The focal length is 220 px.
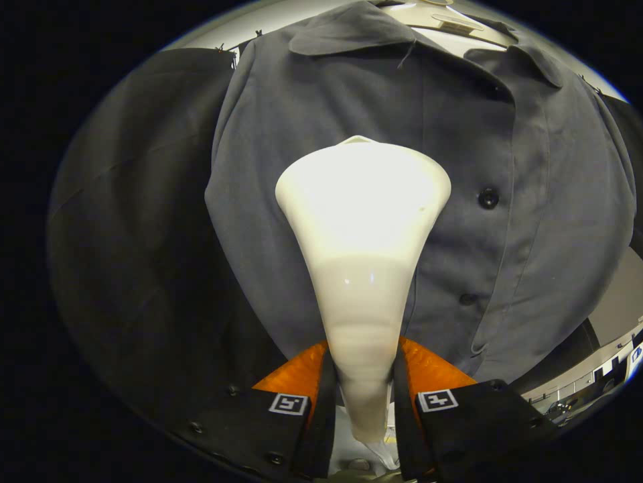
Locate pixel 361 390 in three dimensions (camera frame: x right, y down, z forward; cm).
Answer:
(1.8, 9.8, 9.6)

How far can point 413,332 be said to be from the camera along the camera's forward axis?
19.8cm

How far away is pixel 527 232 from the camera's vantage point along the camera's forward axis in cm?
12.7

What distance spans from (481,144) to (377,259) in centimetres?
12.7

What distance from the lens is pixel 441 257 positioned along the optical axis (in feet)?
0.522

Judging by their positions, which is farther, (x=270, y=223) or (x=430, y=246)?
(x=270, y=223)

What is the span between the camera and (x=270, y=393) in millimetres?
68

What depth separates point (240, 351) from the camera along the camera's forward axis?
981 millimetres

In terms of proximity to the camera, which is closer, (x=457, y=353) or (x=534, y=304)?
(x=534, y=304)

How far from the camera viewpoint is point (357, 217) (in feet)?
0.359

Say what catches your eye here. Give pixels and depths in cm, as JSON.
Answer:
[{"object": "garment steamer", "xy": [361, 228], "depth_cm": 10.8}, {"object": "hanging grey shirt", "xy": [532, 221], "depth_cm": 12.2}]

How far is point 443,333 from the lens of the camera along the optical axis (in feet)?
0.616

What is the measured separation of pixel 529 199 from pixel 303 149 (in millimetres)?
195

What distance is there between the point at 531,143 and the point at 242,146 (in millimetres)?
254

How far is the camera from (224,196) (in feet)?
0.653

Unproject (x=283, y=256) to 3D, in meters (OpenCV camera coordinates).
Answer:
(-0.035, 0.016, 0.200)

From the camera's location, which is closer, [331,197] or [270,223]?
[331,197]

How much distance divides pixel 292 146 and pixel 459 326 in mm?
256
